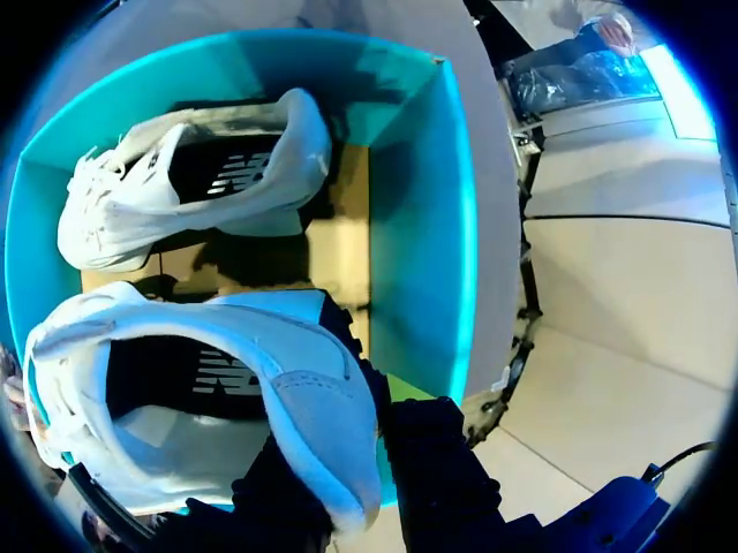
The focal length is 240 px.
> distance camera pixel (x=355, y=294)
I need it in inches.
Looks like 9.3 inches.
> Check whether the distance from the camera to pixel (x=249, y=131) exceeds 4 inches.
Yep.
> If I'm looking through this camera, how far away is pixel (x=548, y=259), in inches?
43.6 inches.
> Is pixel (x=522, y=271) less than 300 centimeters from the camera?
Yep.
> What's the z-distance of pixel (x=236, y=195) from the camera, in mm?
Depth: 109 millimeters.
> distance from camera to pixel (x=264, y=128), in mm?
That's 133 millimeters.
